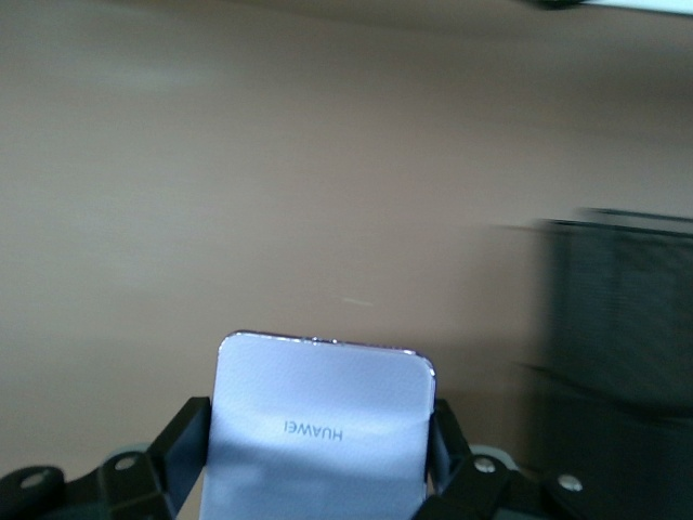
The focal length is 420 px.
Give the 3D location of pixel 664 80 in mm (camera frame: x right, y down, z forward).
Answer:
(314, -181, 414)

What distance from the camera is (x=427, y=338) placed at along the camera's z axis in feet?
1.237

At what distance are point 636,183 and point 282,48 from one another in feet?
1.185

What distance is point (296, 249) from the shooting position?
0.369 metres

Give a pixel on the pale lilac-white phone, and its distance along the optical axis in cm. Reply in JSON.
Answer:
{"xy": [319, 417], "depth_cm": 14.6}

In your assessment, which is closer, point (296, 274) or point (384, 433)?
point (384, 433)

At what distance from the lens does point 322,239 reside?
372 mm

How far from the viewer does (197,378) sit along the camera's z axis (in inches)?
14.00

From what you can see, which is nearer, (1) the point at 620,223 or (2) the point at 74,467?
(2) the point at 74,467

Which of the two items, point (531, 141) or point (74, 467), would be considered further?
point (531, 141)

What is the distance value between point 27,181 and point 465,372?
16.26 inches

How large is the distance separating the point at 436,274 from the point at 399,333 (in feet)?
0.207

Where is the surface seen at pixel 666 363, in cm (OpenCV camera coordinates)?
(30.2, 9.7, 39.5)

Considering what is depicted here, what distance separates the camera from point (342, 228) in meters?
0.374

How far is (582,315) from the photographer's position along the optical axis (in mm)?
390

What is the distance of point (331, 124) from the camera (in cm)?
37.8

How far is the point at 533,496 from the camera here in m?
0.104

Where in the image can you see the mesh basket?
(618,326)

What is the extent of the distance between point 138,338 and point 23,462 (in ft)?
0.432
